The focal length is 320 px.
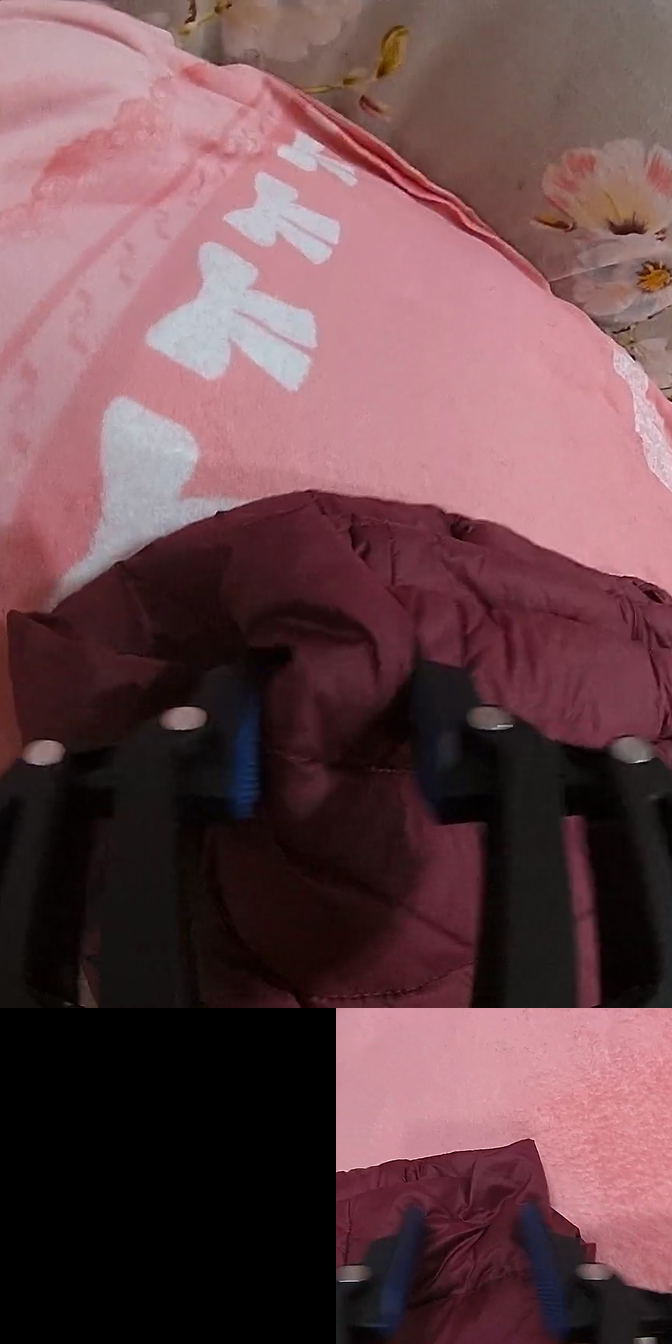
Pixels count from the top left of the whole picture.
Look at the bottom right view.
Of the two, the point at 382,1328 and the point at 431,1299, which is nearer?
the point at 382,1328

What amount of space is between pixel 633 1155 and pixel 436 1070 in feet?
0.61

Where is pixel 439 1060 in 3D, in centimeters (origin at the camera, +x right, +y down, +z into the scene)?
(-5.7, -10.3, 27.2)

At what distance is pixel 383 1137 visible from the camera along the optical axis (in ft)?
0.81

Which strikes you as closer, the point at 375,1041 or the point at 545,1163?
the point at 545,1163

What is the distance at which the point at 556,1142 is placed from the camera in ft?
0.61

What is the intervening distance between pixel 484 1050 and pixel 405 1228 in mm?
194

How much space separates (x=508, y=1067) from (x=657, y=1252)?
0.552ft

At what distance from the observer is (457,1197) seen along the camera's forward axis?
171 millimetres

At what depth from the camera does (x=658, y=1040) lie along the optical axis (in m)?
0.19

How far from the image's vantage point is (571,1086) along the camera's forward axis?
0.663 ft

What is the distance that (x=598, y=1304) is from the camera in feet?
0.25

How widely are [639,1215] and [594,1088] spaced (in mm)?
89

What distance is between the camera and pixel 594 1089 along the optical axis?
0.637 ft

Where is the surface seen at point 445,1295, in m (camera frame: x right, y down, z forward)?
(-0.026, 0.056, 0.141)

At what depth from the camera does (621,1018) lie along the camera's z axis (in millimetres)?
216

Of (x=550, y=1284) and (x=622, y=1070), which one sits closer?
(x=550, y=1284)
